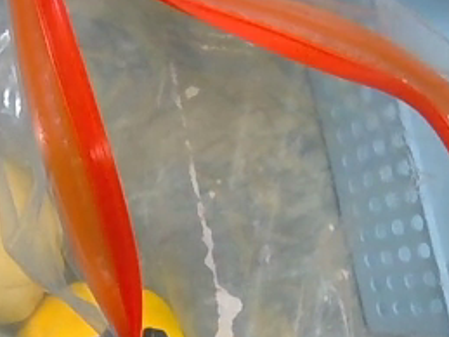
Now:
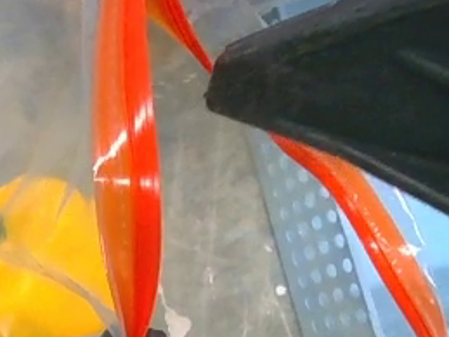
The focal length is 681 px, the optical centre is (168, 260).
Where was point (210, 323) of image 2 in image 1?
[263, 306]
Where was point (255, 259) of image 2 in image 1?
[318, 239]
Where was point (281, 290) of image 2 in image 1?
[343, 274]
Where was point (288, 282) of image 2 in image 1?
[353, 262]
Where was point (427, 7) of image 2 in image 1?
moved
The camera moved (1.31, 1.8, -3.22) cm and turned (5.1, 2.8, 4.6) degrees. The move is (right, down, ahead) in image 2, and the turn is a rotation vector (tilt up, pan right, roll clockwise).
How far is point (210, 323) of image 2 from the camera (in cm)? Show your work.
In image 1: (263, 306)
Lens distortion: small
Without the rotation = (263, 306) rotated by (-5.1, -2.8, -4.6) degrees = (236, 360)
Parallax in y = 360 − 323 = 37 px
Pixels from centre = 360 − 260 = 100 px
Depth = (focal length × move down − pixels from centre × move ahead) ÷ parallax = (681 × 1.8 − 100 × (-3.22)) ÷ 37 = (1225.8 − (-322)) ÷ 37 = 1547.8 ÷ 37 = 41.8 cm
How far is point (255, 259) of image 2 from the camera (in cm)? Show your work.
In image 1: (318, 239)
Lens distortion: small
Without the rotation = (318, 239) rotated by (-5.1, -2.8, -4.6) degrees = (284, 289)
Parallax in y = 289 − 259 = 30 px
Pixels from centre = 289 − 260 = 29 px
Depth = (focal length × move down − pixels from centre × move ahead) ÷ parallax = (681 × 1.8 − 29 × (-3.22)) ÷ 30 = (1225.8 − (-93.38)) ÷ 30 = 1319.18 ÷ 30 = 44.0 cm
